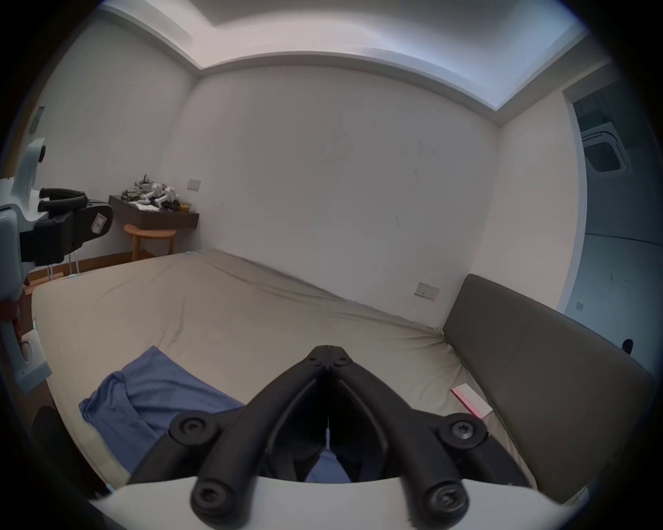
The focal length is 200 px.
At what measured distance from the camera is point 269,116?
126.4 cm

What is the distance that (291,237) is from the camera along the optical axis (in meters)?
1.40

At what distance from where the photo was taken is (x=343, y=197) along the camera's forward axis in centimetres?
131.0

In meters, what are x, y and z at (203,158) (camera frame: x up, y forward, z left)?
(0.998, 1.399, 1.196)

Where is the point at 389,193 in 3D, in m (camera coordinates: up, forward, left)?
(0.499, 1.263, -0.403)

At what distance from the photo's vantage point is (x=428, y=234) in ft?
4.16

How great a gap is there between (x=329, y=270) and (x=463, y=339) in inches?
40.82

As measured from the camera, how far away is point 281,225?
4.593ft

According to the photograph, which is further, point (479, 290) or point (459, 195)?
point (459, 195)

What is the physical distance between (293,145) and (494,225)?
1.60 meters

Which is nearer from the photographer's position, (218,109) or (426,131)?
(426,131)

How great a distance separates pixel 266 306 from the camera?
94.3 cm

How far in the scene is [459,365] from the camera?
875 mm

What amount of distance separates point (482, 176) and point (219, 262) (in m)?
2.09

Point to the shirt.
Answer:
[160,390]

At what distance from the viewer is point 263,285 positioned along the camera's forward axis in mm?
1155

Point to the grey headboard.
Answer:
(537, 357)

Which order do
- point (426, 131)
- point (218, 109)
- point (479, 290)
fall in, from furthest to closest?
point (218, 109), point (426, 131), point (479, 290)

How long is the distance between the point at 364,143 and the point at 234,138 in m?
1.10
